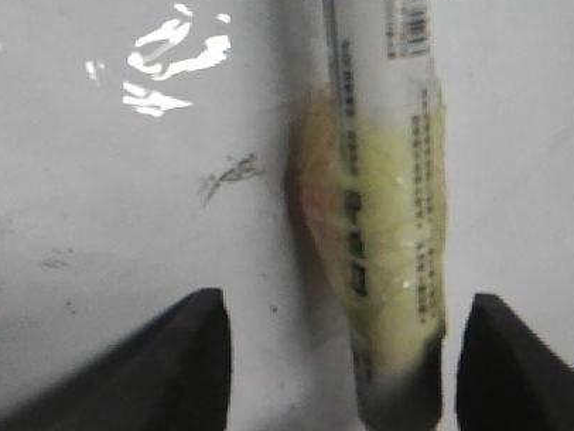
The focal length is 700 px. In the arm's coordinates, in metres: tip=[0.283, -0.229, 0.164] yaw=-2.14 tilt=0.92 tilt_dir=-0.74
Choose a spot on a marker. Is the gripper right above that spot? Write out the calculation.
Marker: at (382, 157)
Where the gripper would land: (344, 341)
Offset right in the picture ≈ -0.002 m
Offset up in the picture ≈ 0.019 m
Picture right, in the arm's axes = (cos(yaw), sin(yaw)) = (cos(-2.14), sin(-2.14)) = (-0.539, -0.842)
Picture up, in the arm's axes = (-sin(yaw), cos(yaw)) = (0.842, -0.539)
Move = offset right × picture right + offset up × picture up = -0.002 × (-0.539, -0.842) + 0.019 × (0.842, -0.539) = (0.017, -0.009) m
Goal = tip + move = (0.283, -0.229) + (0.017, -0.009) = (0.300, -0.238) m
Length of the move = √(0.017² + (-0.009)²) = 0.019 m
Lined up (within 0.02 m)? 0.019 < 0.02, so yes
